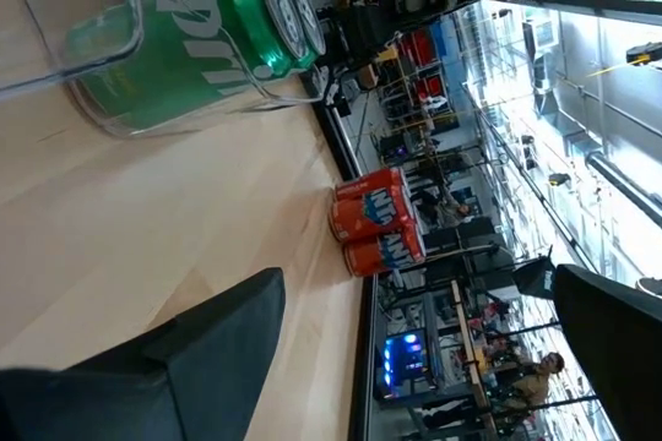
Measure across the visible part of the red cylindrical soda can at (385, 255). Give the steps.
True size: about 6.1 cm
Edges: (380, 235), (390, 269)
Apparent size = sqrt((390 - 380)^2 + (269 - 235)^2) = 35 px
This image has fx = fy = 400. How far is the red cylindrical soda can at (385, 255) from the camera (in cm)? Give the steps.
Depth = focal length * true size / apparent size = 400 * 6.1 / 35 = 69.7 cm
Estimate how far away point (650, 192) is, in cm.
377.7
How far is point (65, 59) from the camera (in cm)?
23.1
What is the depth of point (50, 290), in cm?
19.0
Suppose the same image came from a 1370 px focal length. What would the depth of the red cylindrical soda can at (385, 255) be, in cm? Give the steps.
Depth = focal length * true size / apparent size = 1370 * 6.1 / 35 = 238.8 cm
